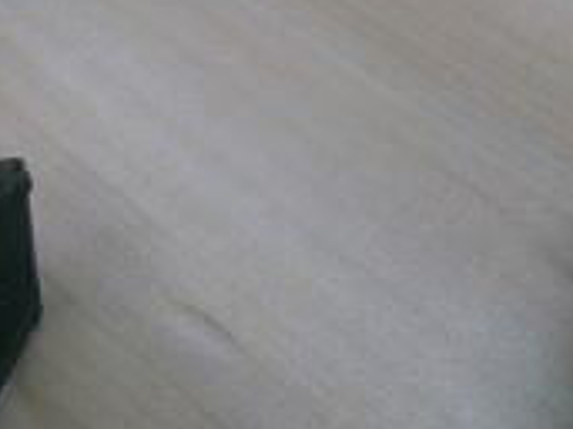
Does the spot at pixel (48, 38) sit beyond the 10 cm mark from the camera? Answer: yes
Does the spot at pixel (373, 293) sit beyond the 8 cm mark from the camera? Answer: yes
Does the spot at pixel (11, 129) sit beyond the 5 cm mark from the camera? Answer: yes
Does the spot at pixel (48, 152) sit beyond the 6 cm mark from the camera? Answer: yes
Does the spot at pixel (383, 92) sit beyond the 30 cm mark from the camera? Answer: no
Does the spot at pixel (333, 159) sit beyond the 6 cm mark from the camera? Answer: yes
